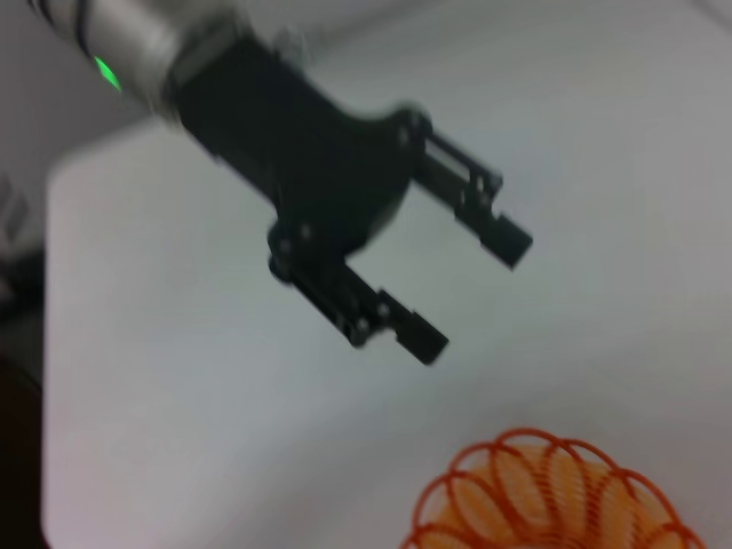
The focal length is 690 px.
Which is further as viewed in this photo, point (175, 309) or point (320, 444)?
point (175, 309)

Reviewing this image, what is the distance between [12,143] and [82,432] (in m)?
0.474

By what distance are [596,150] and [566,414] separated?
0.210 meters

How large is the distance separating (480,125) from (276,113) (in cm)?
32.9

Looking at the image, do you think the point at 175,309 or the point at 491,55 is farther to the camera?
the point at 491,55

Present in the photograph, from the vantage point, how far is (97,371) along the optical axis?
1.603 ft

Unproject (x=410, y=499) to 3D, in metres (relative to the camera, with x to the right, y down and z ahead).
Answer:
(0.020, 0.120, 0.372)

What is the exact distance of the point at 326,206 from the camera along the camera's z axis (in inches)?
8.95

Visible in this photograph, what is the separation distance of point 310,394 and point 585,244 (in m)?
0.201

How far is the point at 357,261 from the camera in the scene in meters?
0.491

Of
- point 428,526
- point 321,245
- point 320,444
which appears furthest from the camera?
point 320,444

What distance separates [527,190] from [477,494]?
0.747 feet

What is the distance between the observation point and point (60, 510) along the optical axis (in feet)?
1.385

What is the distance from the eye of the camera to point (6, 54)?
71.7 centimetres

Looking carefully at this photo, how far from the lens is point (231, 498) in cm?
40.0

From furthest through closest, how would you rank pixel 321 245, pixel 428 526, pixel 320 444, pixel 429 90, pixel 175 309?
pixel 429 90, pixel 175 309, pixel 320 444, pixel 428 526, pixel 321 245

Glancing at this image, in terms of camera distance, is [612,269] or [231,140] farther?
[612,269]

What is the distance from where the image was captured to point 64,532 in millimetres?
411

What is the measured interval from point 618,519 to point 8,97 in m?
0.730

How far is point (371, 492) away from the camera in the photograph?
0.381 metres

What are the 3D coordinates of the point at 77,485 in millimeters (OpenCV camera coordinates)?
(-183, 130, 432)

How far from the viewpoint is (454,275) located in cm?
46.1

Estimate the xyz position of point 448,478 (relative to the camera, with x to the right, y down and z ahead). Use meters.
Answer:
(0.038, 0.103, 0.352)
